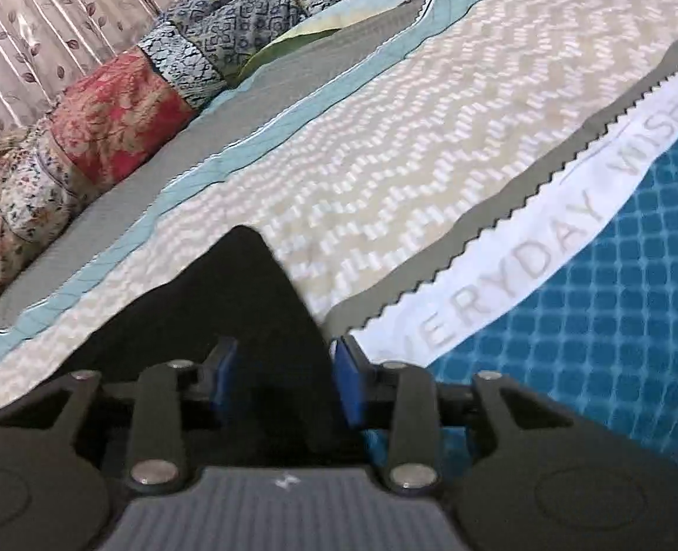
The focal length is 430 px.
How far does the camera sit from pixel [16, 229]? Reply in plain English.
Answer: The depth at pixel [16, 229] is 64.1 centimetres.
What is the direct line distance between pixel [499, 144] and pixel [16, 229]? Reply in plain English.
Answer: Pixel [499, 144] and pixel [16, 229] are 78.6 centimetres apart.
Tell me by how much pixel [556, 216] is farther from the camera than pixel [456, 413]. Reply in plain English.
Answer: The depth offset of pixel [556, 216] relative to pixel [456, 413] is 10.4 centimetres.
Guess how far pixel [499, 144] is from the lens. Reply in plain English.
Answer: Along the camera's viewing axis, pixel [499, 144] is 25.3 centimetres out.
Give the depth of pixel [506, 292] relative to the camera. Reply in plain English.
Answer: The camera is separated from pixel [506, 292] by 18.6 centimetres.
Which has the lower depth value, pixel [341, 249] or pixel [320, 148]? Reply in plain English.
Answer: Of pixel [341, 249] and pixel [320, 148], nearest the camera position is pixel [341, 249].
